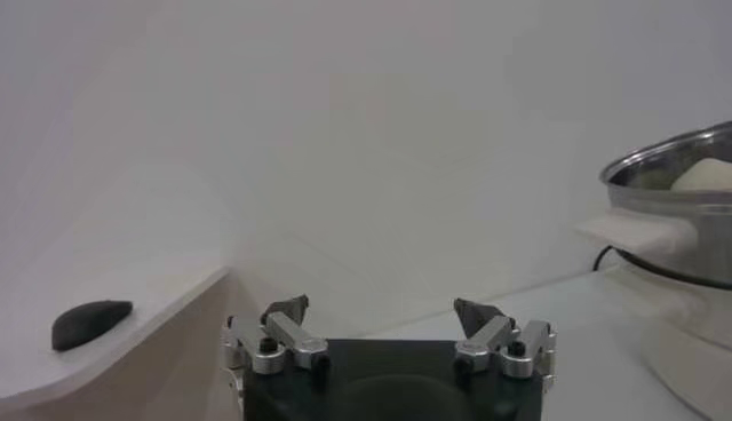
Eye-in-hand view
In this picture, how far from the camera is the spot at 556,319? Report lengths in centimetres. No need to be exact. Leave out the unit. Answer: 55
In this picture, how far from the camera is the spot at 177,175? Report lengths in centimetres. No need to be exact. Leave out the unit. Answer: 64
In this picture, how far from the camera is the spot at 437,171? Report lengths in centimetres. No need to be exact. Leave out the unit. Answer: 62
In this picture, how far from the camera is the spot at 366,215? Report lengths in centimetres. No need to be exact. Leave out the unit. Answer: 64
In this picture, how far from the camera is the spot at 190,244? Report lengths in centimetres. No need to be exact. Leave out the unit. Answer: 67
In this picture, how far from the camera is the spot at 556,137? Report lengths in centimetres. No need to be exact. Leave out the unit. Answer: 60
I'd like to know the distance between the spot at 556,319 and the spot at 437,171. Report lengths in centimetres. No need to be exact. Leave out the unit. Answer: 29
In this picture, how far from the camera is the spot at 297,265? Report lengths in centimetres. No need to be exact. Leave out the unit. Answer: 67
